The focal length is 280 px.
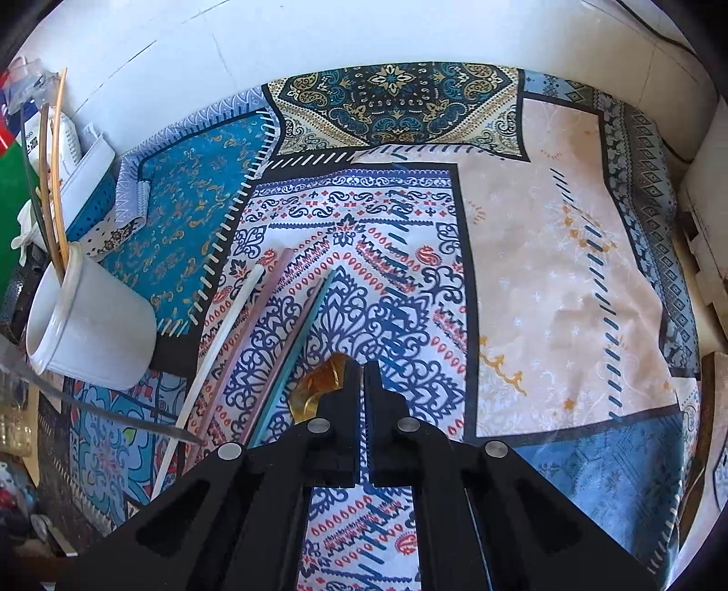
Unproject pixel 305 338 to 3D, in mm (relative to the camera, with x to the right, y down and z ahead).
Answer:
(-29, 22, 158)

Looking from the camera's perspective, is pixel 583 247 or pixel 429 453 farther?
pixel 583 247

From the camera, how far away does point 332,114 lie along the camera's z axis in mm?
235

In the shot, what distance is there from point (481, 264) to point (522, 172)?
108 mm

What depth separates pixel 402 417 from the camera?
8.5 cm

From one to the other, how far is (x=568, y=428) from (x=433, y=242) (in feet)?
0.47

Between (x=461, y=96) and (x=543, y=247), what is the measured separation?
0.16m

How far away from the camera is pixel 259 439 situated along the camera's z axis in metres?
0.14

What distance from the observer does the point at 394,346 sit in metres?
0.15

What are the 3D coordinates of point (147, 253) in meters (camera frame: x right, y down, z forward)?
(-0.205, -0.046, 0.219)

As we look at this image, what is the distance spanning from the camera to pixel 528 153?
19.6 centimetres

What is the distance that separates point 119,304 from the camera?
143 mm

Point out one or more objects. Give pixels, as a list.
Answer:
- gold spoon (320, 387)

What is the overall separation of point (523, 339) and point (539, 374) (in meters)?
0.02

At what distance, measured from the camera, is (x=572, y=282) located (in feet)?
0.47

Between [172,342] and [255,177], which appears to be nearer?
[172,342]

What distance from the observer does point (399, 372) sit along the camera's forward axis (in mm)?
142

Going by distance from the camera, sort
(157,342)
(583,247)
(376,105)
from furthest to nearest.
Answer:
(376,105)
(157,342)
(583,247)
